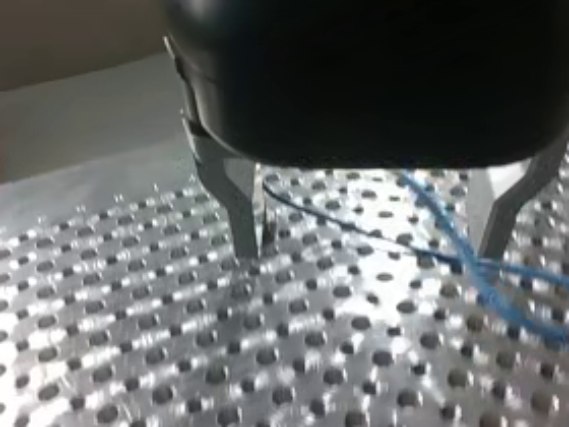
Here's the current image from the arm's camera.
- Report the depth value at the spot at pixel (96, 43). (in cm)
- 239.4 cm
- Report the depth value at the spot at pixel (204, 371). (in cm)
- 23.5 cm
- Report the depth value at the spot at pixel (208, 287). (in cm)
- 27.4 cm
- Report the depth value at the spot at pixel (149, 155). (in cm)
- 37.6 cm
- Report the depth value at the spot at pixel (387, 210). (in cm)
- 30.1 cm
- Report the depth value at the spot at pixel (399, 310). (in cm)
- 24.6 cm
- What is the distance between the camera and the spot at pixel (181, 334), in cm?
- 25.2 cm
